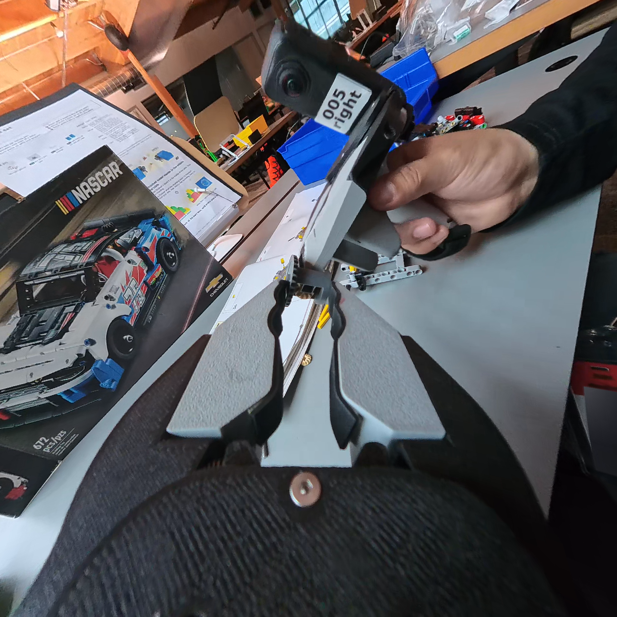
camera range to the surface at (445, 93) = 0.569 meters
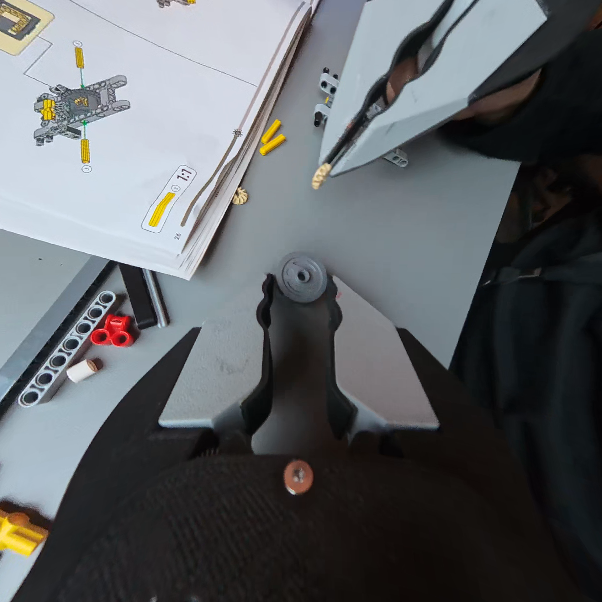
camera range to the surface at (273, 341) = 0.148 meters
